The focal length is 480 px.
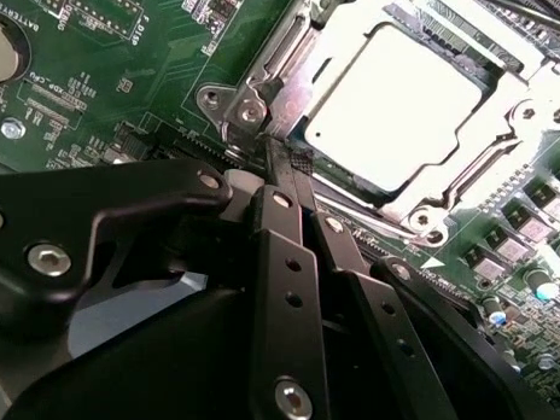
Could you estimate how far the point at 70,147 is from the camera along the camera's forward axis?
0.525ft

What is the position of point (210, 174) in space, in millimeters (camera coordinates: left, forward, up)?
(17, 113, 9)

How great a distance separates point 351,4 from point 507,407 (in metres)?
0.102

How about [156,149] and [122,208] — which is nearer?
[122,208]

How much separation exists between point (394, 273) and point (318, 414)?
6.2cm

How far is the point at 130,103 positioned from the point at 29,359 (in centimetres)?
10.4

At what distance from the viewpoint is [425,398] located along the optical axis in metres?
0.076

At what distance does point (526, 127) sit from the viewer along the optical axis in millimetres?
150

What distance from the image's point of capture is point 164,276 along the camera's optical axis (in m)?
0.109

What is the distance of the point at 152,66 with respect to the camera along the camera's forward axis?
14.5cm

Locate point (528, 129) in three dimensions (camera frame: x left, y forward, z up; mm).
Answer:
(-75, 150, 25)

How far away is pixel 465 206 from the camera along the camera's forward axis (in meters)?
0.172

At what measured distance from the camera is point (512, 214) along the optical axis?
0.569 ft

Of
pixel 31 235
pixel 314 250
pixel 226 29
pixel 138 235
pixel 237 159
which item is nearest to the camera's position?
pixel 31 235

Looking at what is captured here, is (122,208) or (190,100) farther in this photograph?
(190,100)

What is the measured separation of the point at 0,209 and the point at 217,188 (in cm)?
4.8

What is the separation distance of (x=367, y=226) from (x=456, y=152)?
0.133 feet

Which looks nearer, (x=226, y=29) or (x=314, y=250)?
(x=314, y=250)

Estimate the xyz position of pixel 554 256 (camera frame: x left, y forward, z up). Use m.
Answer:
(-0.101, 0.183, -0.017)

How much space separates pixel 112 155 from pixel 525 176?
14.1cm

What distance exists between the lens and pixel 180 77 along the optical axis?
14.7 cm

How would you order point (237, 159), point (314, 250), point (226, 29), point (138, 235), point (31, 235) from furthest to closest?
1. point (237, 159)
2. point (226, 29)
3. point (314, 250)
4. point (138, 235)
5. point (31, 235)

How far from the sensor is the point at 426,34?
137 mm
